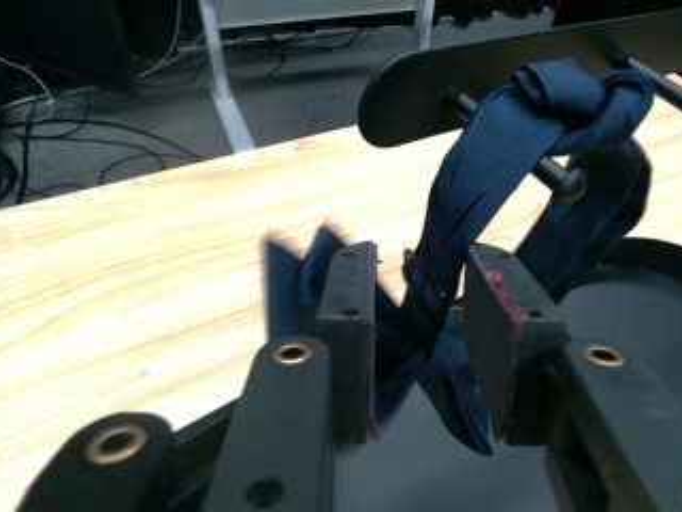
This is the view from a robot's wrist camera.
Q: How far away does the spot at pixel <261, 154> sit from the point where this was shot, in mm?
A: Approx. 400 millimeters
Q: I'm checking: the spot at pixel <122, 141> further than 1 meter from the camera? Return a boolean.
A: True
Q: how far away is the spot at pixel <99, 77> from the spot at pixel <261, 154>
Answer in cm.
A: Approx. 126.7 centimeters
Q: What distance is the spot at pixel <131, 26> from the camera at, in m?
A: Approx. 1.642 meters
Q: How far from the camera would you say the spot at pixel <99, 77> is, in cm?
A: Approx. 140.4 centimeters
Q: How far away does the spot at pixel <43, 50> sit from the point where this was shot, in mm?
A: Approx. 1432 millimeters
